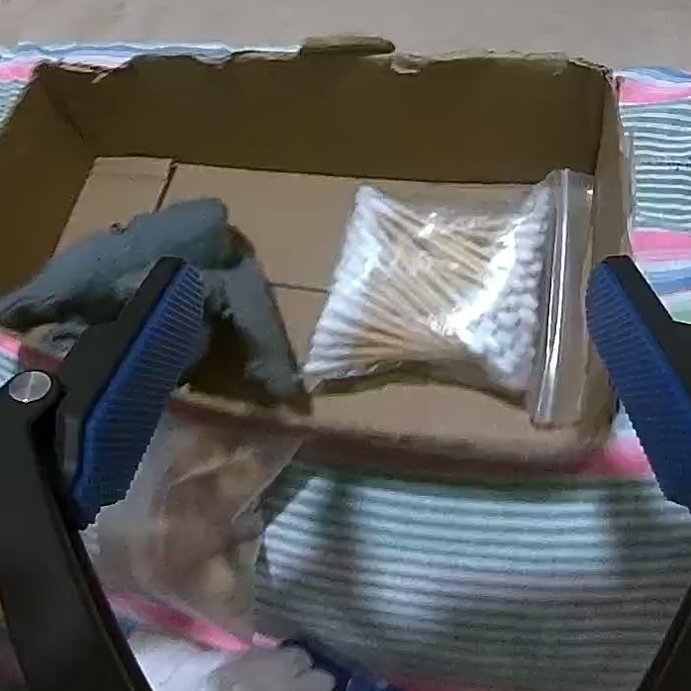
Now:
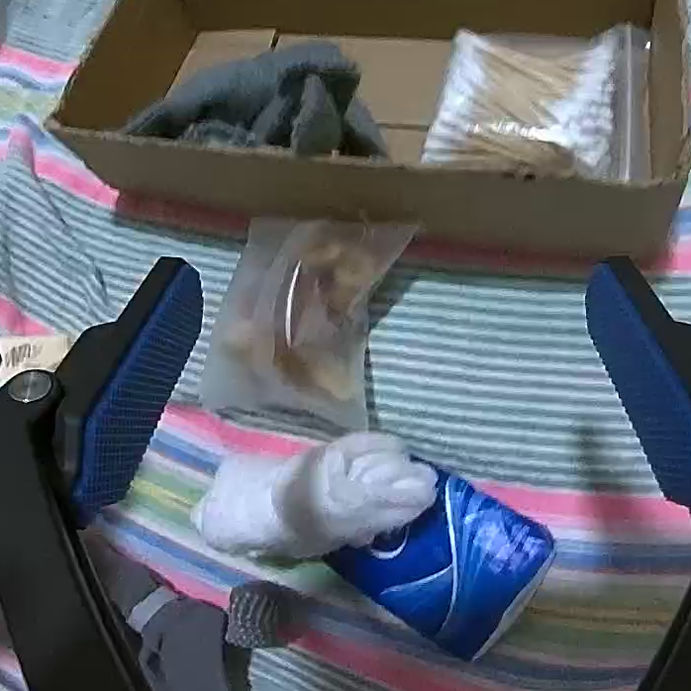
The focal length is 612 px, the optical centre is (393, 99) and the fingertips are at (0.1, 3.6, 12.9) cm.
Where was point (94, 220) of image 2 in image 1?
out of view
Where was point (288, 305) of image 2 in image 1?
[164, 514]
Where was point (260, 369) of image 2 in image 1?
[139, 571]
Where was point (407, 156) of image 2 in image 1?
[298, 346]
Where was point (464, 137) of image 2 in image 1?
[360, 329]
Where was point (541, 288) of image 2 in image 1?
[453, 495]
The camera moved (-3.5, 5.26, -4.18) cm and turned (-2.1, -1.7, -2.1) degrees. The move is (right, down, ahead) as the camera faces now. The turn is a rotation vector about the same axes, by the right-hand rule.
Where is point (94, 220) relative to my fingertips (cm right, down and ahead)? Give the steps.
Same point in image 1: out of view, so can't triangulate
Depth ≈ 27.7 cm
Right of the camera ≈ -15.0 cm
Down from the camera ≈ 6.1 cm
Offset = (right, down, depth) − fingertips = (-15.0, 6.1, 27.7) − (0.1, 3.6, 12.9) = (-15.1, 2.5, 14.8) cm
Would the fingertips close on that exact spot? no
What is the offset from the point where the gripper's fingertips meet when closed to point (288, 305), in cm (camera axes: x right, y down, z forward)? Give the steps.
Same point in image 1: (164, 514)
Lens distortion: too large to triangulate
Depth ≈ 18.9 cm
Right of the camera ≈ -3.4 cm
Down from the camera ≈ 6.7 cm
Offset = (right, down, depth) − fingertips = (-3.4, 6.7, 18.9) − (0.1, 3.6, 12.9) = (-3.5, 3.1, 6.0) cm
Would the fingertips close on that exact spot? no
